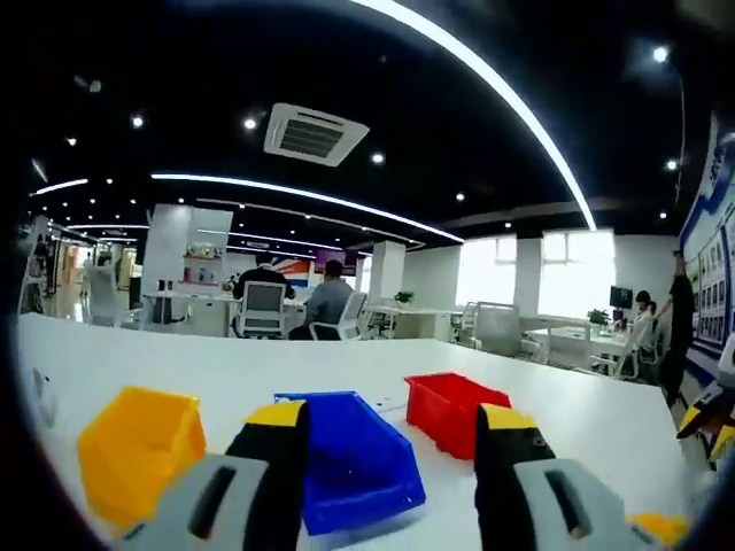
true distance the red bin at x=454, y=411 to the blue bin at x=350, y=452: 0.14 meters.
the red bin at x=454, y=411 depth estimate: 0.28 meters.
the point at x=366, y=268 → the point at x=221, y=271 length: 3.44 meters.
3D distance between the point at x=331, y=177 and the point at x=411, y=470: 3.88 meters.
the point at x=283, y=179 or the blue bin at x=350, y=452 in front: The blue bin at x=350, y=452.
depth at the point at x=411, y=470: 0.18 meters.
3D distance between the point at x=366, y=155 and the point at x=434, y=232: 2.80 meters.
